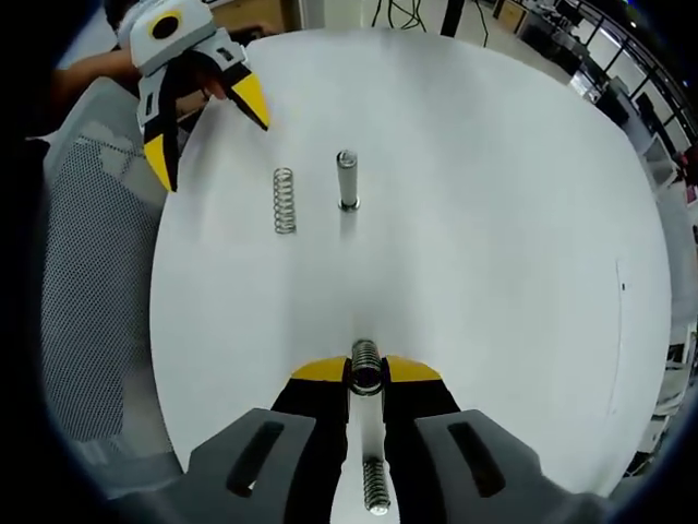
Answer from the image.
**What's the z-distance of point column 352, row 445 from the camera? I need it in inches. Leave out the unit.**
5.0

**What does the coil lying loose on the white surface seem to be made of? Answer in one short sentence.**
It seems to be made of metal wire.

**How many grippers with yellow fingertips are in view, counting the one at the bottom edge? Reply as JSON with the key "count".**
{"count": 2}

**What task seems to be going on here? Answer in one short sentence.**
Grippers are being used to handle small springs and a pin on a table, perhaps to assemble them.

